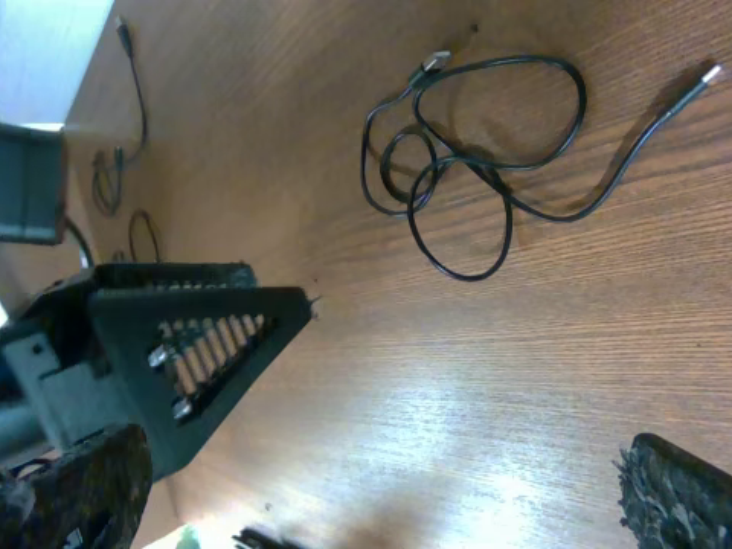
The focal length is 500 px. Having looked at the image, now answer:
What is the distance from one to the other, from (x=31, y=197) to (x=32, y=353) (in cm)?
5.8

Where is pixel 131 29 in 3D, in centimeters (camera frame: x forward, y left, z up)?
(63.9, 29.6, 31.1)

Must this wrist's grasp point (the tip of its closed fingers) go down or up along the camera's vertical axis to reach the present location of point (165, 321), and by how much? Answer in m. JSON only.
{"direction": "up", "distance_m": 0.019}

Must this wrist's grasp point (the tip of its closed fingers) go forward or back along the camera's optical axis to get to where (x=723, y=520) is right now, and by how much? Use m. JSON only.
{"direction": "back", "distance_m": 0.030}

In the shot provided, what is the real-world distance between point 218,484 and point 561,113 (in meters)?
0.73

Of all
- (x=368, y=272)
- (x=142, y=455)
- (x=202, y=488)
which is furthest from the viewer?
(x=202, y=488)

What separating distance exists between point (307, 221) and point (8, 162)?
0.27 m

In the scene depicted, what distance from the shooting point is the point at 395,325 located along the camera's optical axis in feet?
1.24

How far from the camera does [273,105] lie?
43.8cm

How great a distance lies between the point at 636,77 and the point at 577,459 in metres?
0.21

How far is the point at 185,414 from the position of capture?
17.8cm

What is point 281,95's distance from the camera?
0.43m

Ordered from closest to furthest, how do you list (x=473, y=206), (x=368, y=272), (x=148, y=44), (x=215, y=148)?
1. (x=473, y=206)
2. (x=368, y=272)
3. (x=215, y=148)
4. (x=148, y=44)

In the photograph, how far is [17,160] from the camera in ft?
0.60

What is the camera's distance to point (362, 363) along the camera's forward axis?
0.42 metres

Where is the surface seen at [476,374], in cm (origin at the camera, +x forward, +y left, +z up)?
(32.8, -7.4, -6.7)

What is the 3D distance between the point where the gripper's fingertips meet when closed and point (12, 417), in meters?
0.16

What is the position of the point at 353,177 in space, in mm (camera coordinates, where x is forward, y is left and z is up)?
(380, 9, 74)

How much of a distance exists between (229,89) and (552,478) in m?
0.44

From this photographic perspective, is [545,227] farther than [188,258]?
No

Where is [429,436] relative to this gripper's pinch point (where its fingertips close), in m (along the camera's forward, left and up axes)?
(0.284, -0.044, -0.090)

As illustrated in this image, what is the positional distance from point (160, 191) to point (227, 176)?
203mm

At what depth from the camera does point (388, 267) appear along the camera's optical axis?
372 mm

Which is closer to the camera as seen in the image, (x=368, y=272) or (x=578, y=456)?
(x=578, y=456)

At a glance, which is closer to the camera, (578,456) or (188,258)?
(578,456)

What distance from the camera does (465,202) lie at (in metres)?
0.30

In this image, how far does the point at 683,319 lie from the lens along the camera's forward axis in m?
0.22
